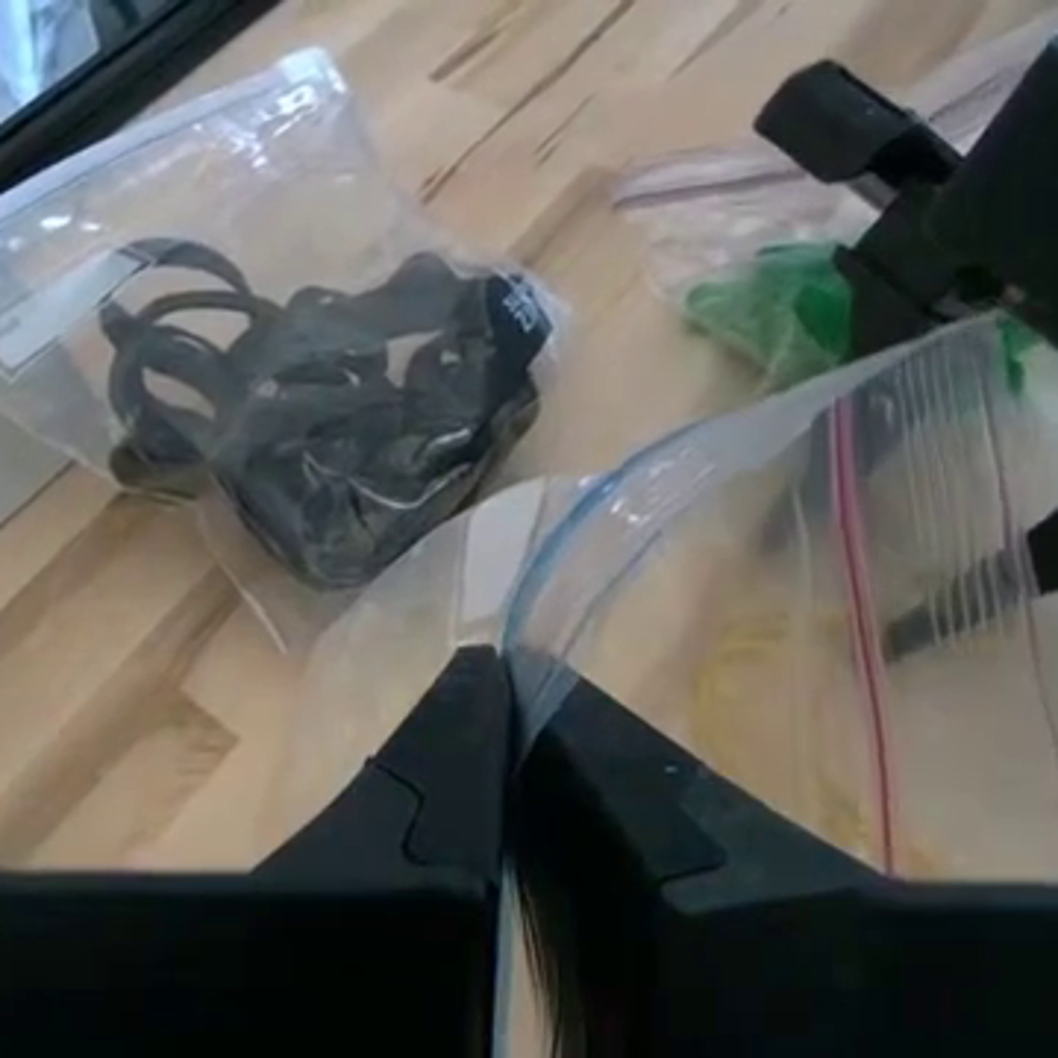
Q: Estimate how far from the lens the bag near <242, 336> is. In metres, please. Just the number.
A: 0.255
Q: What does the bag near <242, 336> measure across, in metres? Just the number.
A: 0.145
